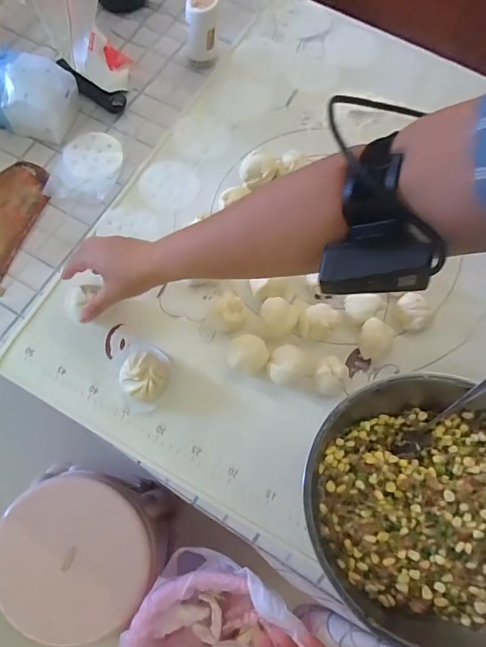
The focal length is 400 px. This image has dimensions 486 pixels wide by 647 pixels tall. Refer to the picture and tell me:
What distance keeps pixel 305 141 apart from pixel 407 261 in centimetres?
44.1

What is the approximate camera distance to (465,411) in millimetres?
487

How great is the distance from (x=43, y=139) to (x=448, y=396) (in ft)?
2.12

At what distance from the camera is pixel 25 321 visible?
0.49 m

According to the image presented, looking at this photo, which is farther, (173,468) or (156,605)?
(156,605)

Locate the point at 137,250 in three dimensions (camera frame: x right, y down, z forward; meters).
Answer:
(-0.119, -0.073, 0.438)

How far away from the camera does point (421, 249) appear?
0.31 m

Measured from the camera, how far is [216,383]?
500 mm

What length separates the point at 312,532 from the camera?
37.7 cm

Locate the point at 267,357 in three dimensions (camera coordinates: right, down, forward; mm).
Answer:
(24, 49, 507)

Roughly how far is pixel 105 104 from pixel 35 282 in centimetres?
30.6

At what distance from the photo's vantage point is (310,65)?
754 millimetres

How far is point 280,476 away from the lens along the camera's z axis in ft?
1.52

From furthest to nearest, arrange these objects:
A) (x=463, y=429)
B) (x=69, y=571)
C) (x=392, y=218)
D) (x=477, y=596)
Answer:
(x=69, y=571) > (x=463, y=429) > (x=477, y=596) > (x=392, y=218)

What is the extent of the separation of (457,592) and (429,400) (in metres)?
0.20

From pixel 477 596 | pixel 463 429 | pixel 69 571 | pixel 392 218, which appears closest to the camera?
pixel 392 218

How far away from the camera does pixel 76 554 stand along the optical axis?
555 millimetres

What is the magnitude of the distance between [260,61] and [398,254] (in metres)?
0.56

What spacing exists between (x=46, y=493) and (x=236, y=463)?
0.35 metres

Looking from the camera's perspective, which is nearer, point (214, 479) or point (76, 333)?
point (214, 479)

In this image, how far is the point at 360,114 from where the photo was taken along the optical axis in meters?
0.70

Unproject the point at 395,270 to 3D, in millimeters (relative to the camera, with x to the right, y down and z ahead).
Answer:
(97, -29, 306)

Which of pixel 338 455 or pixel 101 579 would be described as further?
pixel 101 579
